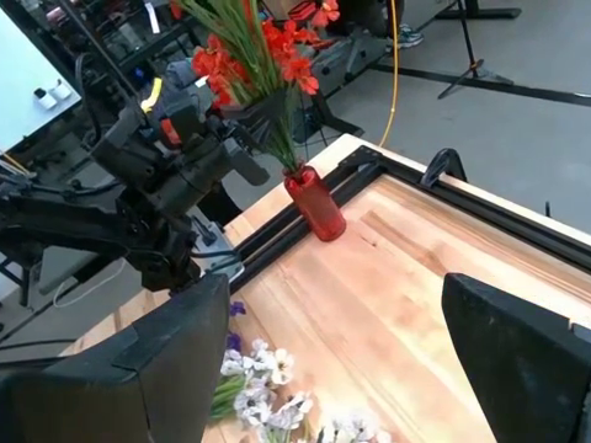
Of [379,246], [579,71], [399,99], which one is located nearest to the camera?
[379,246]

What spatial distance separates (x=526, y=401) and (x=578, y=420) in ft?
0.04

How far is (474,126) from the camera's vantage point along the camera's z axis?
2036 mm

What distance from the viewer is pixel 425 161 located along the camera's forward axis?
2023 millimetres

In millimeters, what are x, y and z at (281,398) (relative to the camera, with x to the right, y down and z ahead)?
(-16, 206, 463)

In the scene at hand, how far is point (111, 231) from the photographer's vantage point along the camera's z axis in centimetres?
48.4

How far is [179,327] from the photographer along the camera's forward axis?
2.83 inches

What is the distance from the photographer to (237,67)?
1.454 ft

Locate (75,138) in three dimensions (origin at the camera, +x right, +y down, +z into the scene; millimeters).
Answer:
(-1541, -584, 2827)

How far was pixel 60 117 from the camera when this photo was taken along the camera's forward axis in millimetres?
2732

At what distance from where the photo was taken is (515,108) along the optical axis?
1974mm

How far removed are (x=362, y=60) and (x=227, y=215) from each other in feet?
8.64

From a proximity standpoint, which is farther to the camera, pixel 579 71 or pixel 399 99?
pixel 399 99

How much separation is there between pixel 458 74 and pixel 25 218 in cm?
257.3

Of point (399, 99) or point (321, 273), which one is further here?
point (399, 99)

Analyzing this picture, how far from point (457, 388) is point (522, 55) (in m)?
2.49

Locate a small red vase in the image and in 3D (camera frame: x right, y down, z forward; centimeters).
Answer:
(318, 206), at (3.2, -2.1, 55.0)

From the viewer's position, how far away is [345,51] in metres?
3.05
